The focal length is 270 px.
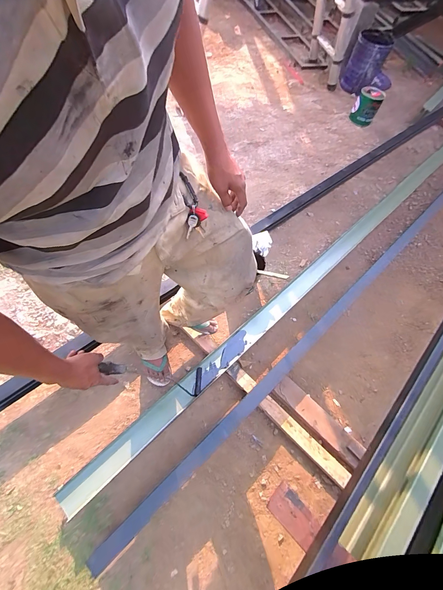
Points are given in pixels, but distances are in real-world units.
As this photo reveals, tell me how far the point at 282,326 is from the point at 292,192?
0.921m

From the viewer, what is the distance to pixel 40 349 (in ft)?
1.496

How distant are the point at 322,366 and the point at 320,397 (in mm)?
143

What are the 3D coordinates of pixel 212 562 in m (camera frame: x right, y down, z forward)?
(-0.032, 0.928, 0.934)

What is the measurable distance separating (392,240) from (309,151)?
870 mm

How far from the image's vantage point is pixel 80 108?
195 mm

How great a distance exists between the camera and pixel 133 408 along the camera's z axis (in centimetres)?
111.1

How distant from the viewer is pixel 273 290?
54.79 inches

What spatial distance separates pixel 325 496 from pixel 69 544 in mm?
925

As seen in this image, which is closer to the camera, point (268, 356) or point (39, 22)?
point (39, 22)

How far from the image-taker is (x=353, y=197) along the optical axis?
1.751 m

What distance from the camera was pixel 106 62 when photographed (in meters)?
0.183

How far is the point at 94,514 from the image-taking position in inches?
37.50

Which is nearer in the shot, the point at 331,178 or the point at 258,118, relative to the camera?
the point at 331,178

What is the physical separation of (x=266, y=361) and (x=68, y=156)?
3.808ft

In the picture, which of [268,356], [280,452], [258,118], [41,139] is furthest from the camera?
[258,118]

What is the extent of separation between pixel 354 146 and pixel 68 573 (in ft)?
9.175

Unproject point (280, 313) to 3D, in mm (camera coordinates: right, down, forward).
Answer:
(282, 89, 1286)

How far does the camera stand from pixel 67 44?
158 mm

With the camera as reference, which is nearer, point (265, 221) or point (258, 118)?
point (265, 221)

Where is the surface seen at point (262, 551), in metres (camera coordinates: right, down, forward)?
(0.147, 0.920, 0.964)

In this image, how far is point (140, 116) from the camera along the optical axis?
0.779ft

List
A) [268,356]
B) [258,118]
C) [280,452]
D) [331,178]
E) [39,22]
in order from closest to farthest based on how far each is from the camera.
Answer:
[39,22] → [280,452] → [268,356] → [331,178] → [258,118]
